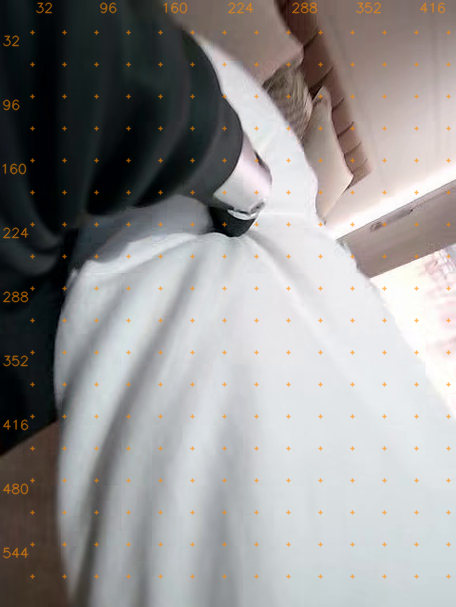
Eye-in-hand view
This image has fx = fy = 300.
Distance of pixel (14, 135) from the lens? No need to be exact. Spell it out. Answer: four inches
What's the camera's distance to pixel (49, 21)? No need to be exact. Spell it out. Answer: three inches
